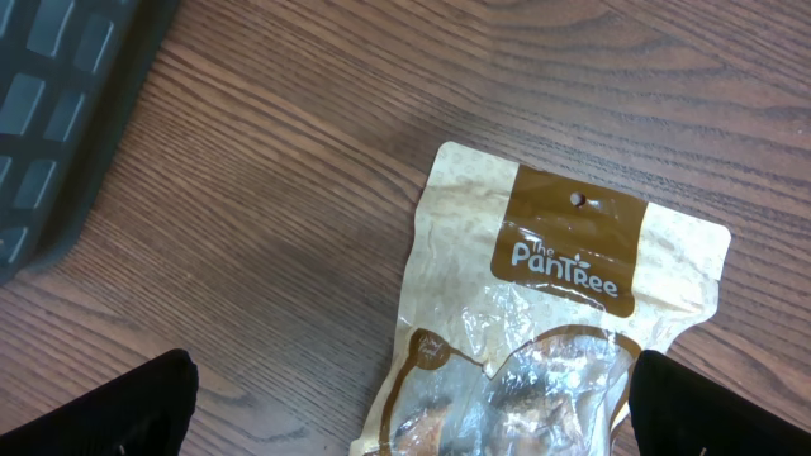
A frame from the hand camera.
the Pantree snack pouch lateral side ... right
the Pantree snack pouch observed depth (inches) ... 7.8
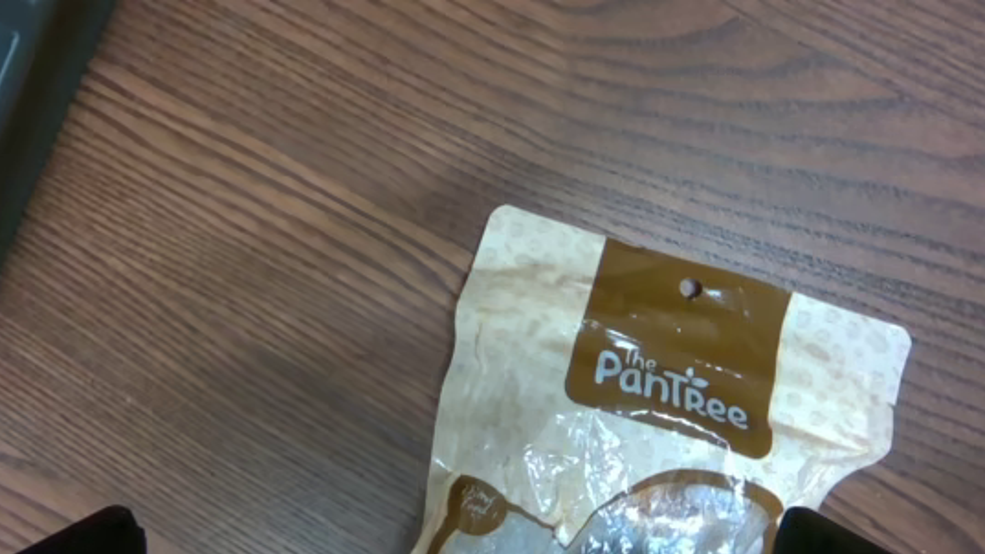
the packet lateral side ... right
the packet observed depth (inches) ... 7.7
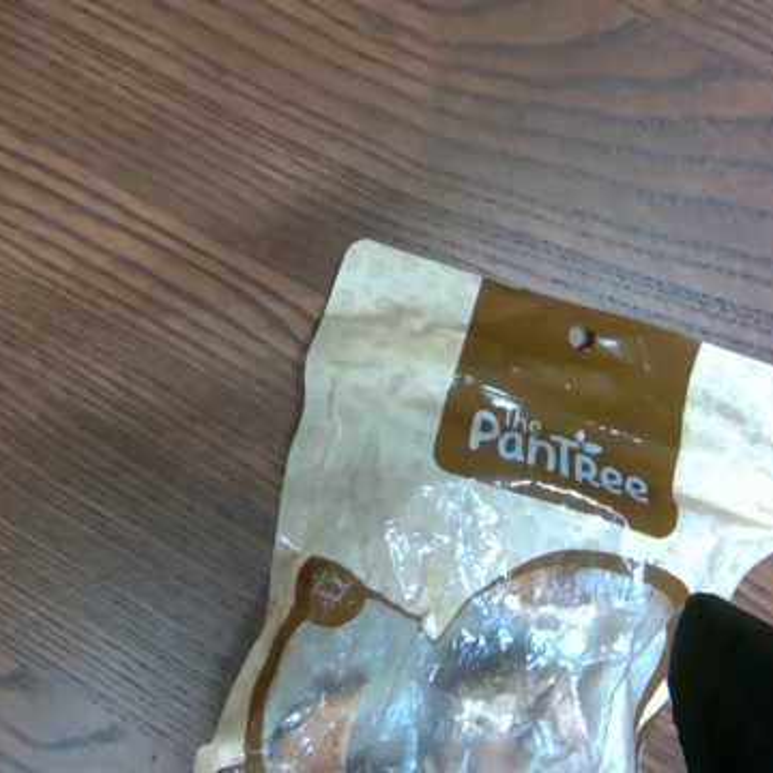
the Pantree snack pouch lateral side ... right
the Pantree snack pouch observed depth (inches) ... 7.8
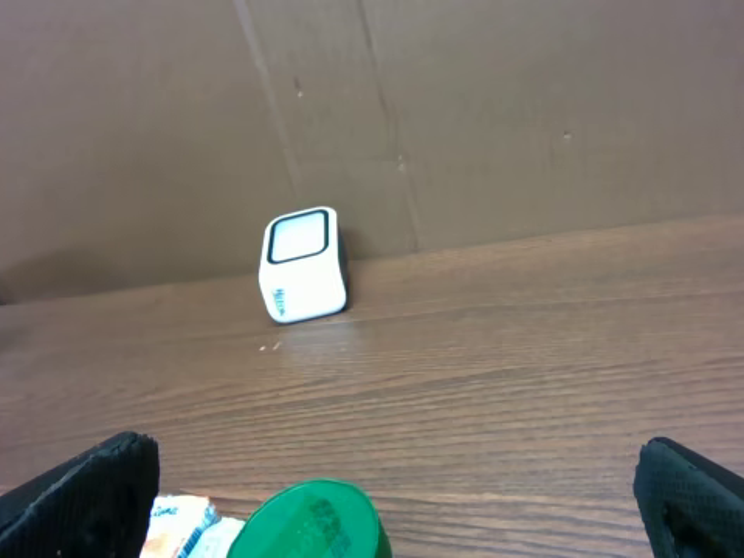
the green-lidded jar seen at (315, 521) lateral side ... left
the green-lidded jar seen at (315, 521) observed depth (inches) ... 7.9
